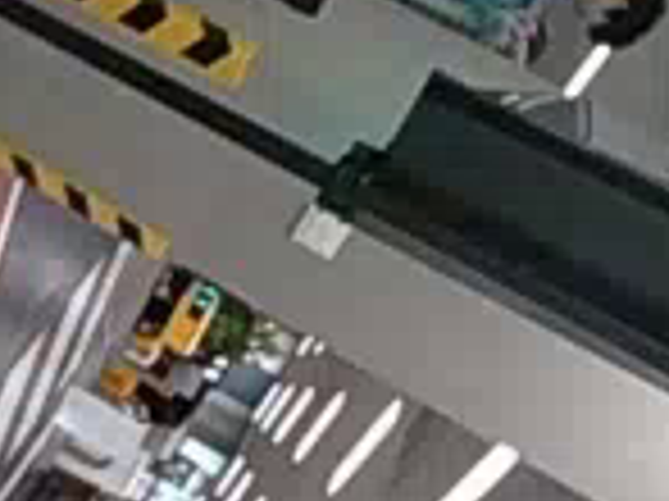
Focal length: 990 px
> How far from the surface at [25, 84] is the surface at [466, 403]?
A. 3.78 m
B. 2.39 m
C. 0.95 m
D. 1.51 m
D.
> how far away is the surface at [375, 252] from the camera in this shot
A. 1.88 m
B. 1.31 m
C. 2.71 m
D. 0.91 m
C.
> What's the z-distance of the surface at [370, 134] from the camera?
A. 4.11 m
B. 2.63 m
B.
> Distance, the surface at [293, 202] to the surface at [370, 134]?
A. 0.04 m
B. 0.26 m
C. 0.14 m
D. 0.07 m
B.
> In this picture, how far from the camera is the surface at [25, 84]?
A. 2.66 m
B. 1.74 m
A.
